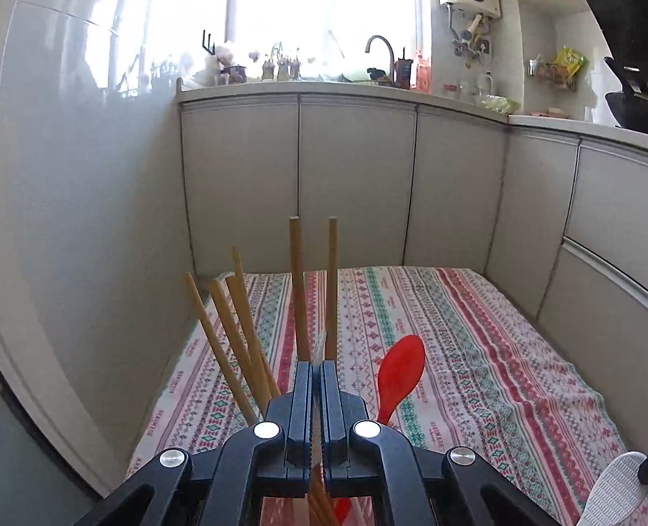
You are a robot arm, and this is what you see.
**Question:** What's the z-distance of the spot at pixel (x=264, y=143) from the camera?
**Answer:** 95.2 centimeters.

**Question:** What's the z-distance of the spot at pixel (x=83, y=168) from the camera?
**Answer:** 42.0 centimeters.

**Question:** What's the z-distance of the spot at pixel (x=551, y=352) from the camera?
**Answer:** 39.9 centimeters.

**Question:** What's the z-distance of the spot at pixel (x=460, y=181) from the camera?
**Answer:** 105.5 centimeters.

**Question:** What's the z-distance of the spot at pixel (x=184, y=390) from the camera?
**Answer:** 32.5 centimeters.

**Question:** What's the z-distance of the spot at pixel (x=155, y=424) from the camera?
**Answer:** 26.7 centimeters.

